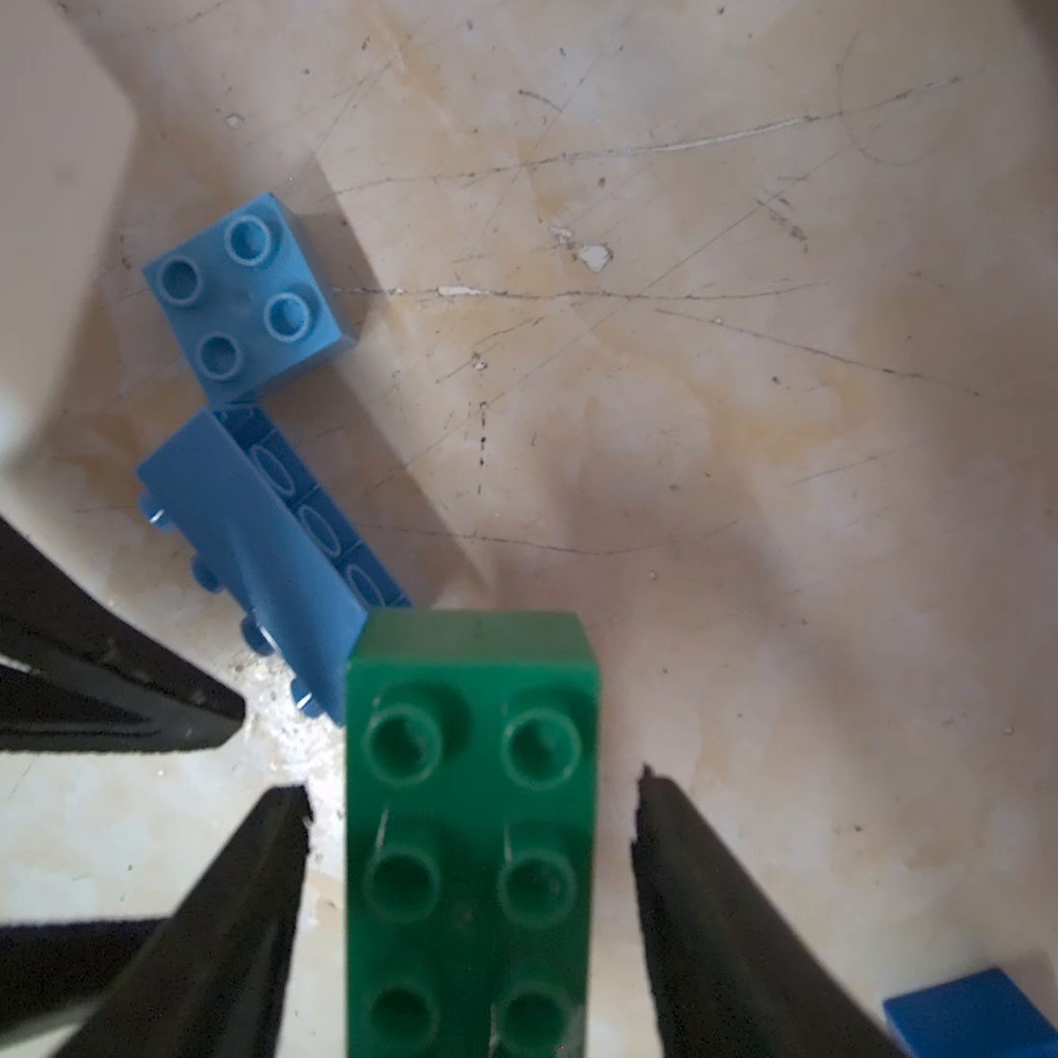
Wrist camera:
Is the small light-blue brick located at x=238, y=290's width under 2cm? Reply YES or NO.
NO
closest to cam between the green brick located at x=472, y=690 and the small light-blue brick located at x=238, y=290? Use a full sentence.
Between the green brick located at x=472, y=690 and the small light-blue brick located at x=238, y=290, the one that comes first in depth is the green brick.
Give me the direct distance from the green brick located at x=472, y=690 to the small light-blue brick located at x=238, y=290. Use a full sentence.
The straight-line distance between the green brick located at x=472, y=690 and the small light-blue brick located at x=238, y=290 is 95mm.
